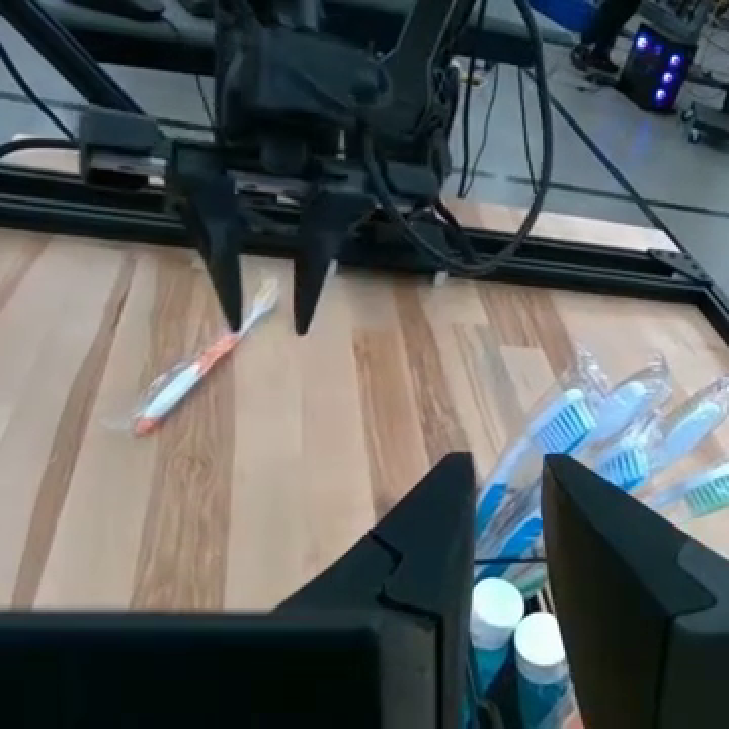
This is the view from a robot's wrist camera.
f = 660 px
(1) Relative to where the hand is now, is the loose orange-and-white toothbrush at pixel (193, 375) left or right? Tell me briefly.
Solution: Confirmed: left.
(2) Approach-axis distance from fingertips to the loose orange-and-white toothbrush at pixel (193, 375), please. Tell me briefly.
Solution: Around 32.8 centimetres to go.
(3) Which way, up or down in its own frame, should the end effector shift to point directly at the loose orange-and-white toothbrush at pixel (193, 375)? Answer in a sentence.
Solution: Move down.
